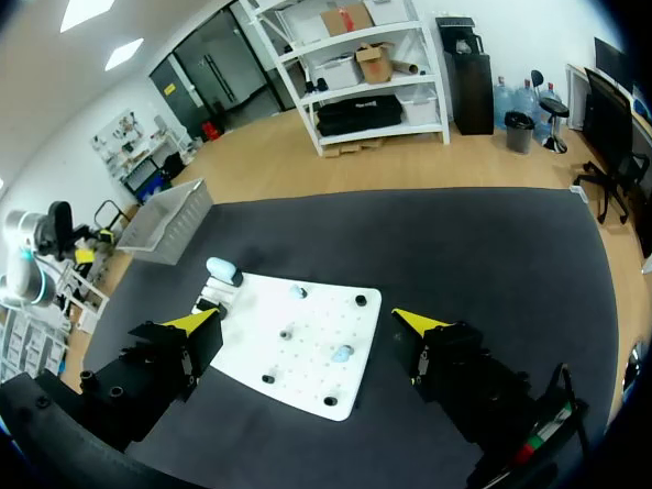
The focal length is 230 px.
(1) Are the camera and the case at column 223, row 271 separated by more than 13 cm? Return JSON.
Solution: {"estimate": true}
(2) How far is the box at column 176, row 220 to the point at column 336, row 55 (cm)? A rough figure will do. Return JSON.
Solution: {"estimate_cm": 198}
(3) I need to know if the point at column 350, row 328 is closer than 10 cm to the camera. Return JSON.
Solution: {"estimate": false}
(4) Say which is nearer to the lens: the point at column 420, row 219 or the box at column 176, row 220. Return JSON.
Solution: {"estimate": "point at column 420, row 219"}
